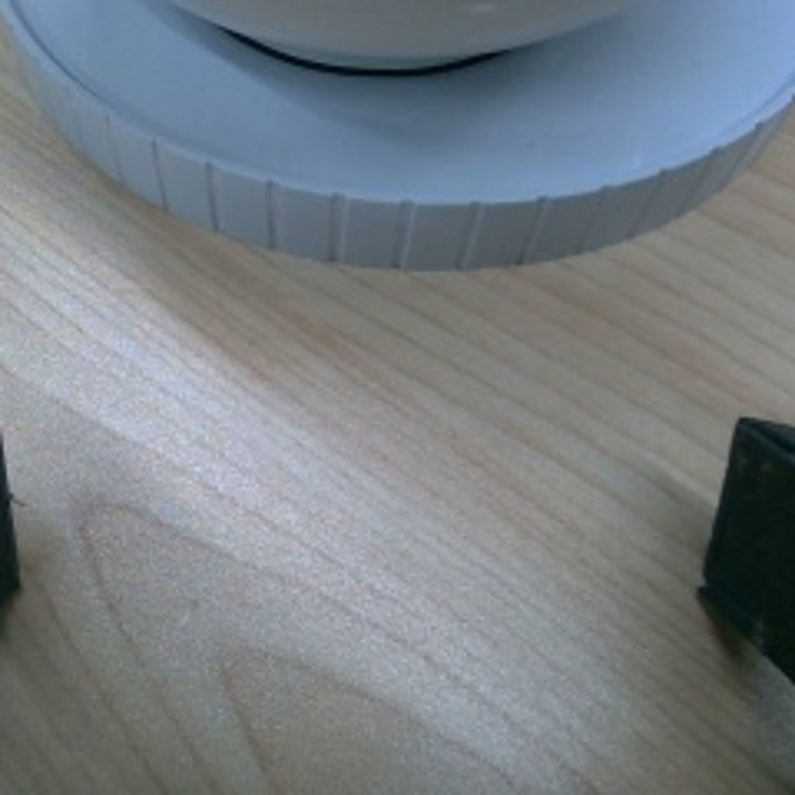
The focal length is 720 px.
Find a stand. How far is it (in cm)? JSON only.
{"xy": [425, 170], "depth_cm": 11.0}
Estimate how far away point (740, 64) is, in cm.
11.9
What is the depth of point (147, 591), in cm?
9.4
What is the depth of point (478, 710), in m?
0.087
